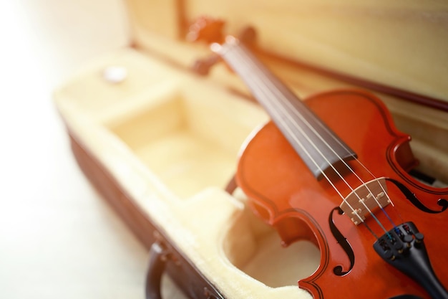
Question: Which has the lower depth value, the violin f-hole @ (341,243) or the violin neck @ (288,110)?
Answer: The violin f-hole

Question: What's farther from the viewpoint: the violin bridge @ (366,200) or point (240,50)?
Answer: Point (240,50)

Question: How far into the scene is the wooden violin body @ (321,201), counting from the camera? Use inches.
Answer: Approximately 19 inches

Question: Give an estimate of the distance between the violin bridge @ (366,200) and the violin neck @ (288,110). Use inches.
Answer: Approximately 5 inches

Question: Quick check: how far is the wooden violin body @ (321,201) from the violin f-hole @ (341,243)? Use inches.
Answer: Approximately 2 inches

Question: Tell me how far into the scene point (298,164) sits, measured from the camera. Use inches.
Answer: Approximately 21 inches

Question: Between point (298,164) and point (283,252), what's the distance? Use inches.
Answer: Approximately 4 inches

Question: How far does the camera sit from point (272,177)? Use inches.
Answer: Approximately 21 inches

